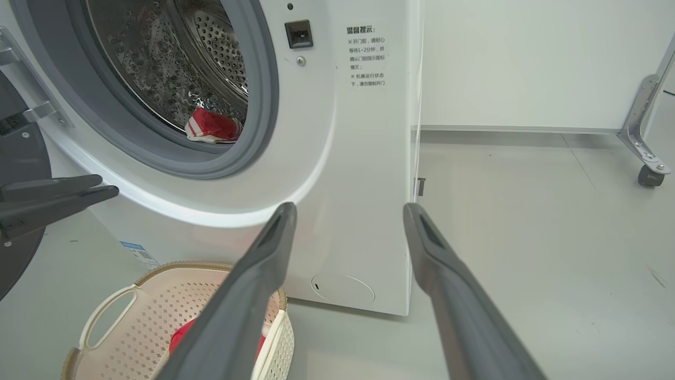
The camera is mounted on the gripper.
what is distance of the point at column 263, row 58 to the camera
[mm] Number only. 234
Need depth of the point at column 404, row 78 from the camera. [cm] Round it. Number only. 20
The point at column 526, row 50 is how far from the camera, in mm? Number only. 630
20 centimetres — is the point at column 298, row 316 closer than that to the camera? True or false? False
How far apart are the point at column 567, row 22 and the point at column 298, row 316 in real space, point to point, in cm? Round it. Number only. 83
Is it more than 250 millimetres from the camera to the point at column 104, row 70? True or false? True
